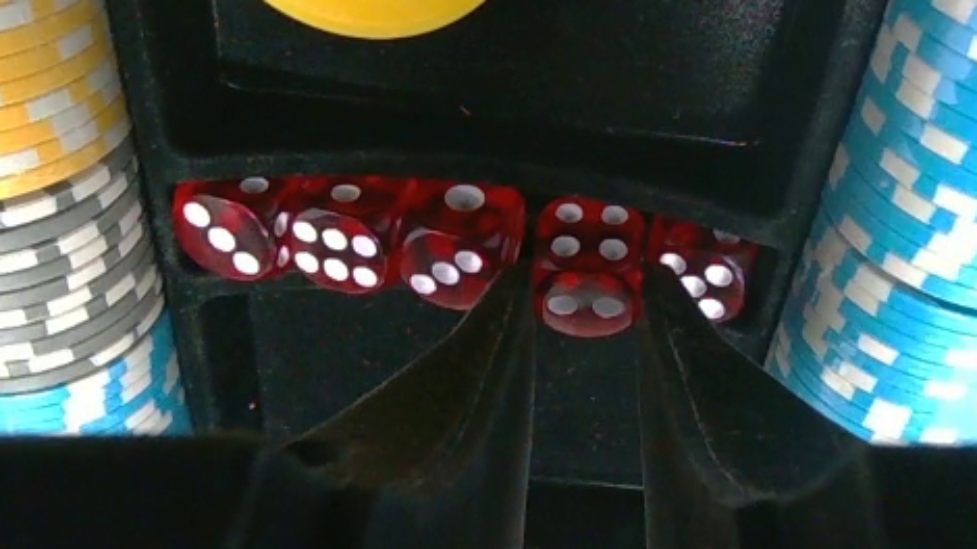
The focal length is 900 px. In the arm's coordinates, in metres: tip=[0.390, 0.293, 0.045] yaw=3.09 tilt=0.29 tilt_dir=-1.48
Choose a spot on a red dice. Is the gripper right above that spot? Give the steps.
Red dice: at (454, 248)
Where the gripper would land: (550, 273)
Gap right in the image ≈ -0.014 m
Gap up in the image ≈ 0.008 m
Image right, in the arm's axes = (cos(yaw), sin(yaw)) = (cos(3.09), sin(3.09)) = (-0.999, 0.052)
Image up, in the arm's axes = (-sin(yaw), cos(yaw)) = (-0.052, -0.999)
Move = gap right × image right + gap up × image up = -0.014 × (-0.999, 0.052) + 0.008 × (-0.052, -0.999) = (0.014, -0.009) m
Goal = tip + move = (0.390, 0.293) + (0.014, -0.009) = (0.404, 0.284) m
Distance to move = √(0.014² + (-0.009)²) = 0.017 m
Lined up (within 0.02 m)? 0.017 < 0.02, so yes
